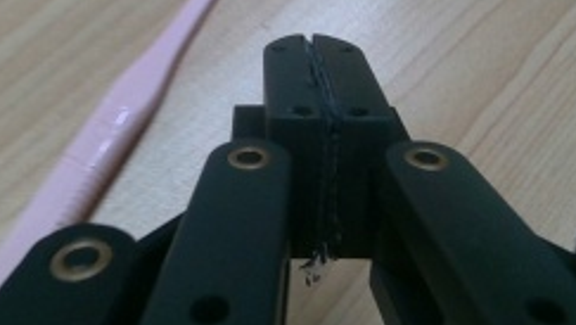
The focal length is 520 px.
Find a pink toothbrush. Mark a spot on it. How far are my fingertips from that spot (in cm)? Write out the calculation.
Where the fingertips would meet: at (297, 65), depth ≈ 10.8 cm
Pink toothbrush: at (129, 112), depth ≈ 14.5 cm
Ahead = object depth − fingertip depth = 14.5 − 10.8 = 3.7 cm
Right of the fingertips ≈ -4.6 cm
Down from the fingertips ≈ 1.2 cm
Straight-line distance = √(ahead² + right² + down²) = √(3.7² + (-4.6)² + 1.2²) = 6.0 cm
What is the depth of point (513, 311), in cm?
5.1
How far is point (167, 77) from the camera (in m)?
0.151
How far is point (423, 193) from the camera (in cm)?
6.9
